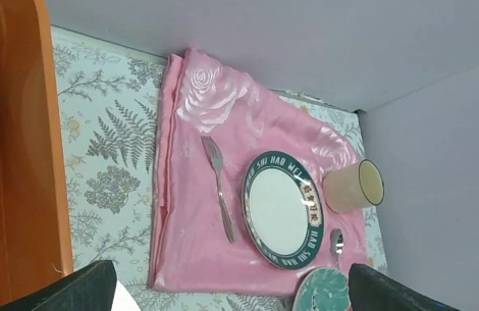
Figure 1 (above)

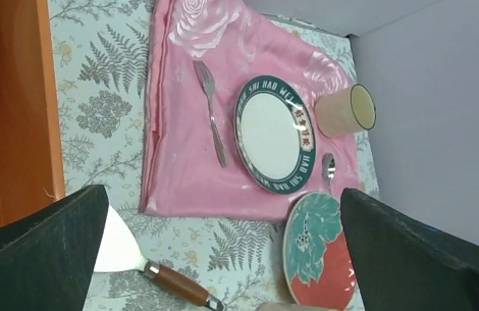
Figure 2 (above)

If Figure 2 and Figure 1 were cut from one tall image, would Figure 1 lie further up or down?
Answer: up
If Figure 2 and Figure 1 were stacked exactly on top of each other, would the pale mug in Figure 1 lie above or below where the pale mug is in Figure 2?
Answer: below
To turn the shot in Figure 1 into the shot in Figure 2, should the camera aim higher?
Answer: no
